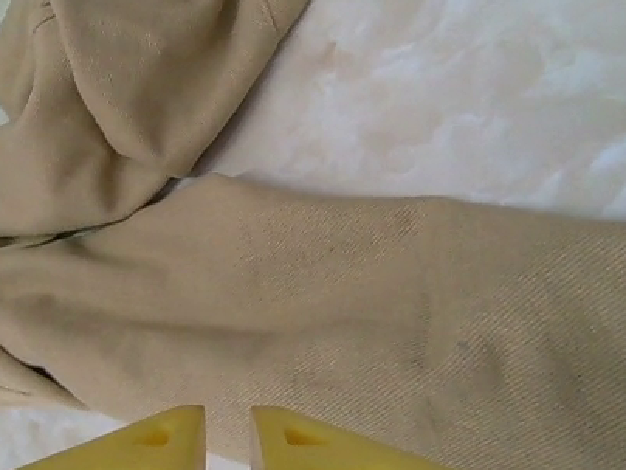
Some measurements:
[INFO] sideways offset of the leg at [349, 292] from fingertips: Right 46mm.
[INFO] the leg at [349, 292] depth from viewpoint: 227mm.
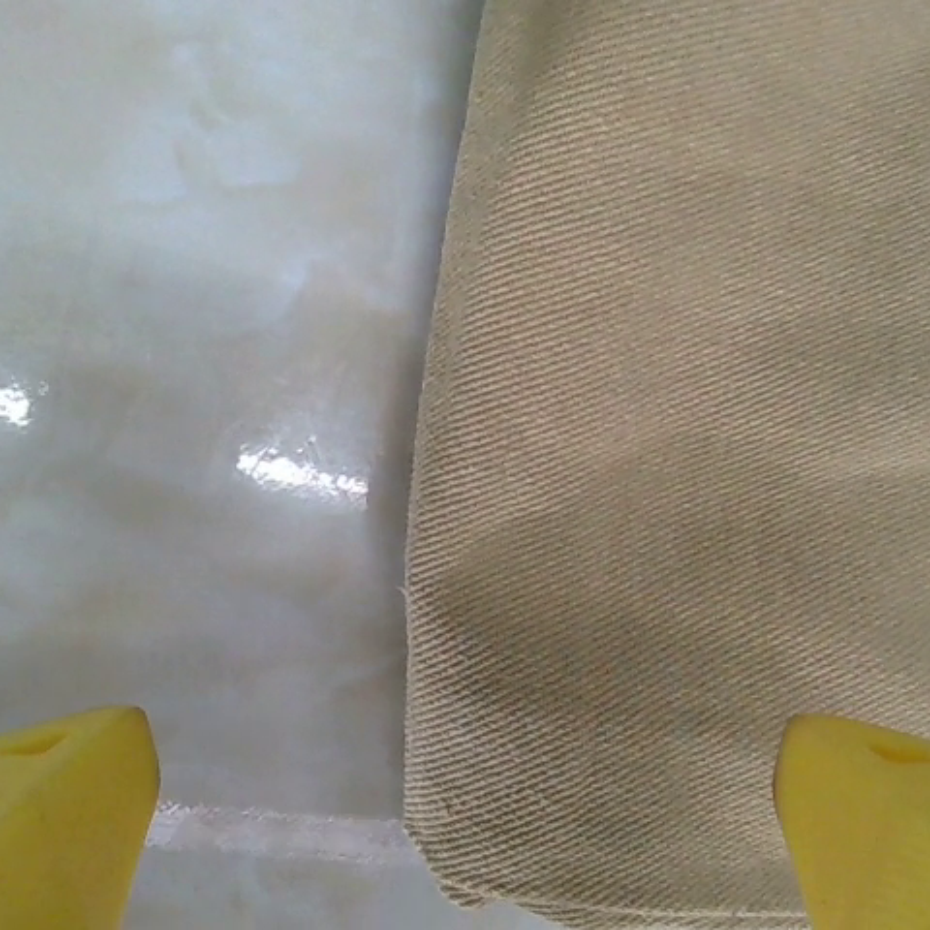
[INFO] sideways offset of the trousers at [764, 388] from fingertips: Right 55mm.
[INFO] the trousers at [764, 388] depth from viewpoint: 140mm.
